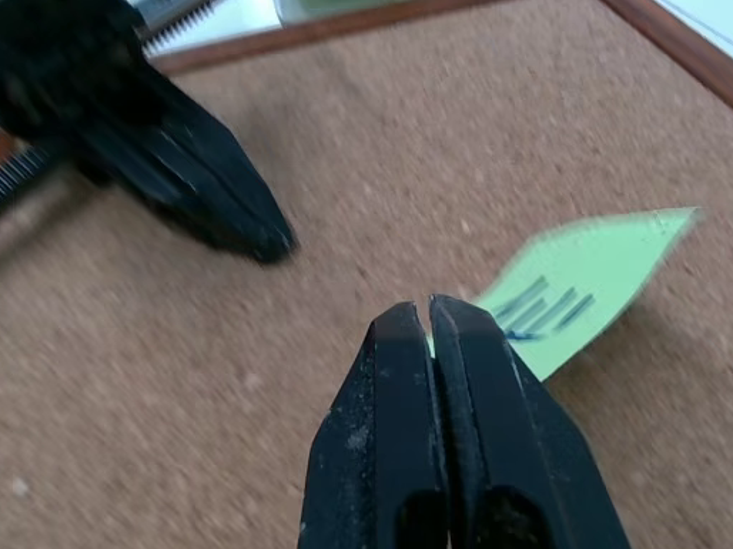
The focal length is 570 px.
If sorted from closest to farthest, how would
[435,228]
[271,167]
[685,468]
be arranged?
[685,468]
[435,228]
[271,167]

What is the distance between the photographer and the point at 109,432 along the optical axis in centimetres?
14.0

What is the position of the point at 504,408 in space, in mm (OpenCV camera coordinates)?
(17, 16, 67)

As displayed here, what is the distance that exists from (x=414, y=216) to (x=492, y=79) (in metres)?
0.079

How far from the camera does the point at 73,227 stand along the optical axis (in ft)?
0.614

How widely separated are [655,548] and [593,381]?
0.038 meters

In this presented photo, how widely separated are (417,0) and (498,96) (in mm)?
81

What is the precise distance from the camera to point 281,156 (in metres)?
0.201

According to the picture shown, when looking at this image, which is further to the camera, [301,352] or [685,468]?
[301,352]

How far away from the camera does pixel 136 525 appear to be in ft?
0.413

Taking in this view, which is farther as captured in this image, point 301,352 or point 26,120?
point 26,120

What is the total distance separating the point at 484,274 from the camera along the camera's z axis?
161 millimetres

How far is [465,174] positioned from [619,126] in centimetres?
6.0

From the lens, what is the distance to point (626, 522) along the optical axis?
0.384 feet

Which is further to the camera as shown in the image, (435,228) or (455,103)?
(455,103)

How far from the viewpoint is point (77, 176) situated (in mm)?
203

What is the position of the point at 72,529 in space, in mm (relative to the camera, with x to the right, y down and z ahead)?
(-66, 57, 126)

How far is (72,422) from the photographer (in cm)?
14.3

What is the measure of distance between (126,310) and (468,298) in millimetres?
99

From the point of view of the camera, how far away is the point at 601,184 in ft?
0.583

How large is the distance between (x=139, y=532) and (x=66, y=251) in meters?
0.097

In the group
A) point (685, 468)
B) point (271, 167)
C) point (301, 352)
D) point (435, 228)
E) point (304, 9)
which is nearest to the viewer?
point (685, 468)

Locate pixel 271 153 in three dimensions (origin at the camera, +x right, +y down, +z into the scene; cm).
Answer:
(-3.4, -4.4, 20.3)
